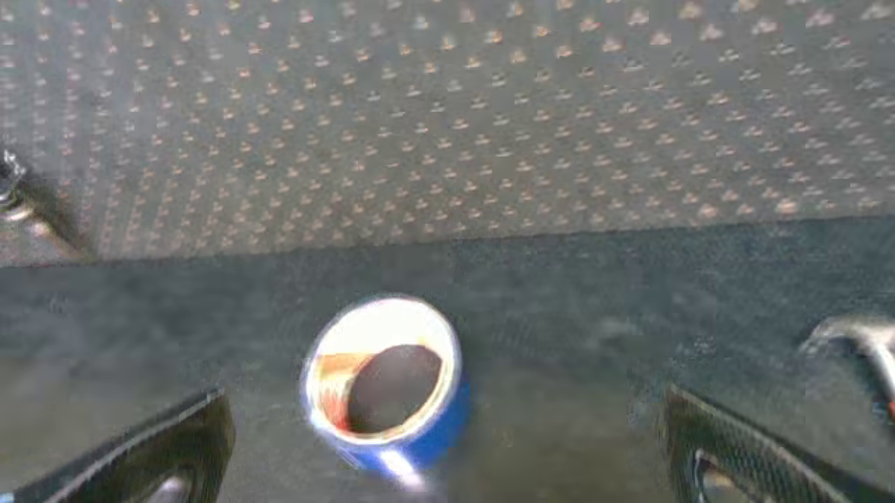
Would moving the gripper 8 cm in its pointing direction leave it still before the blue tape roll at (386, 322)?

Yep

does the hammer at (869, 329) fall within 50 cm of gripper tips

Yep

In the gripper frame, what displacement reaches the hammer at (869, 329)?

Right by 23.3 cm, then down by 8.2 cm, then forward by 13.5 cm

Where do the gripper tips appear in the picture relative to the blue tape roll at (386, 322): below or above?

Below

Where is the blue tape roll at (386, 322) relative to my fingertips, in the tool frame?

Left by 4.1 cm, then down by 10.2 cm, then forward by 16.4 cm

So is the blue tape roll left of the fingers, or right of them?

Left!

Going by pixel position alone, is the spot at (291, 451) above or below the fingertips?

Below

